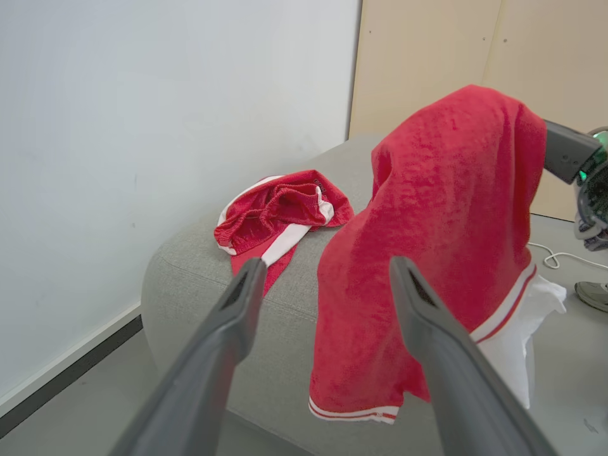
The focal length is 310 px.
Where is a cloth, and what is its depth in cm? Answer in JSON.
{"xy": [459, 160], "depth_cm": 18.2}
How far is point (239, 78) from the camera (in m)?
0.819
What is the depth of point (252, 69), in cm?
84.8
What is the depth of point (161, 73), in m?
0.613
